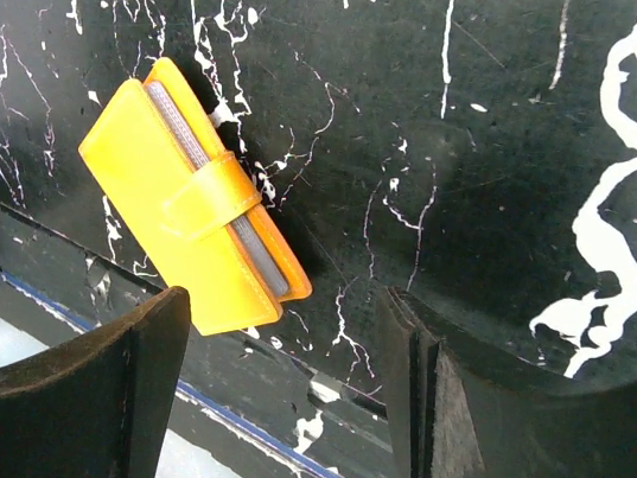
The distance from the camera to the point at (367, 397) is 8.4 in.
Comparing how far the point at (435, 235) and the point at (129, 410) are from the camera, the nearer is the point at (129, 410).
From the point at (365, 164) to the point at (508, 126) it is 1.8 in.
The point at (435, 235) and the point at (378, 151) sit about 1.3 in from each other.
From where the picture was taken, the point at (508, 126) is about 5.2 in away.
